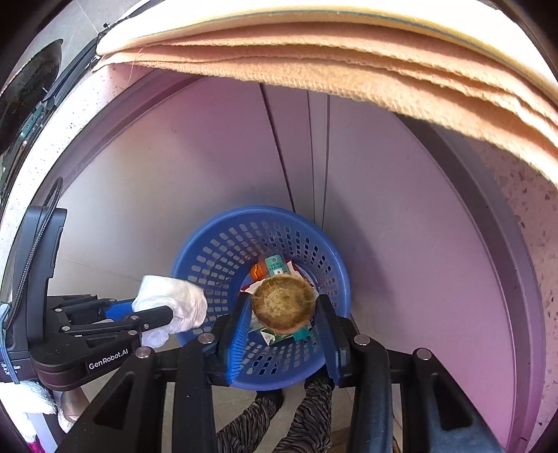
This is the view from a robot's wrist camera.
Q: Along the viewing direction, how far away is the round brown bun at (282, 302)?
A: 11.3 cm
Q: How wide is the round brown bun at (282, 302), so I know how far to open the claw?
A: 3.4 cm
